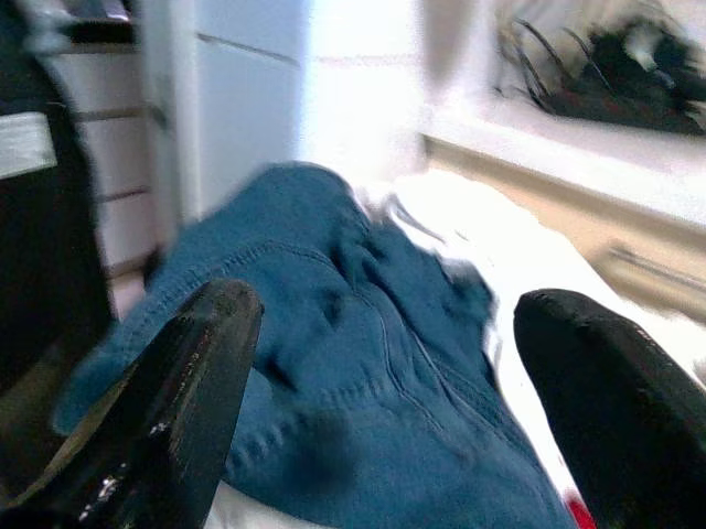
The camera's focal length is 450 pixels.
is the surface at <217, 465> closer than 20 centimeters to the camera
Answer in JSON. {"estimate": true}
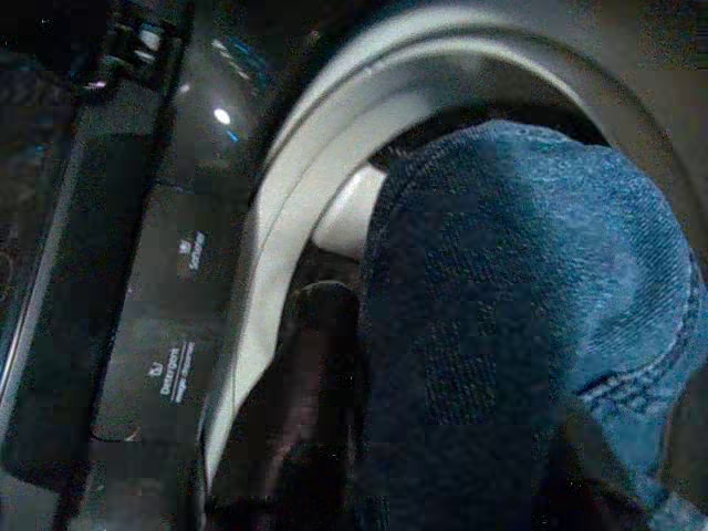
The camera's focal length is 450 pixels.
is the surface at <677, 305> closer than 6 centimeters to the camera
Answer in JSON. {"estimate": false}
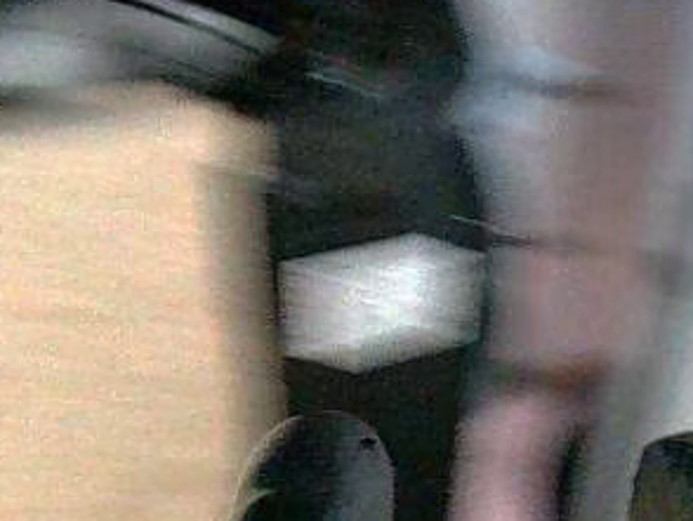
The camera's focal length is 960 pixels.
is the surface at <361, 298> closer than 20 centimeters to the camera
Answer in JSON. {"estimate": false}
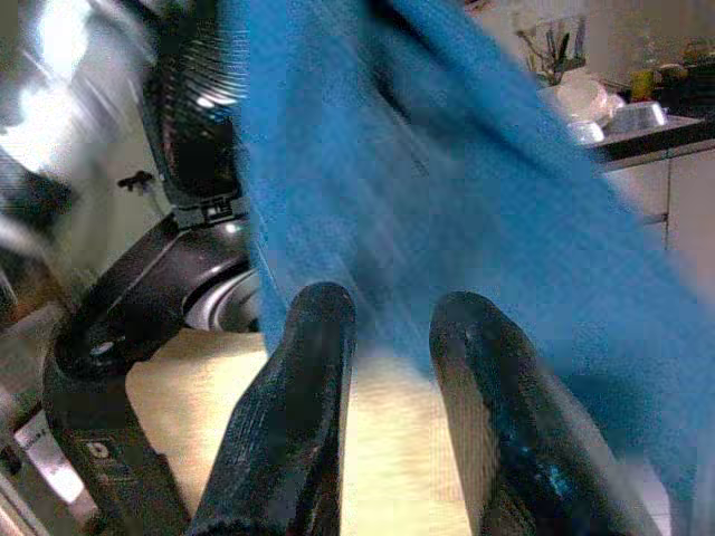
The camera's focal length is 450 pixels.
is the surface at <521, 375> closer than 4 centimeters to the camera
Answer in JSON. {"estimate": false}
